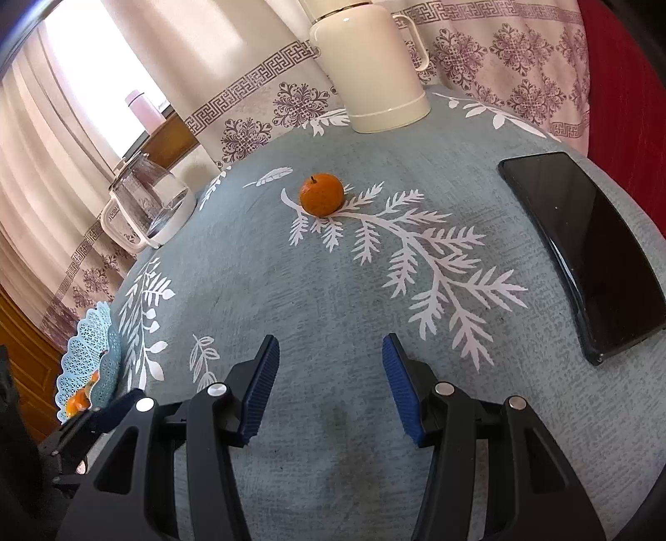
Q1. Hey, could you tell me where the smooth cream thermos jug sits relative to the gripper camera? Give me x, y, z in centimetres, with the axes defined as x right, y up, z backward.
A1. (4.8, 25.1, -23.9)

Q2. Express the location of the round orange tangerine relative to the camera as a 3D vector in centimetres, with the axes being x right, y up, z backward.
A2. (-0.8, 6.8, -21.0)

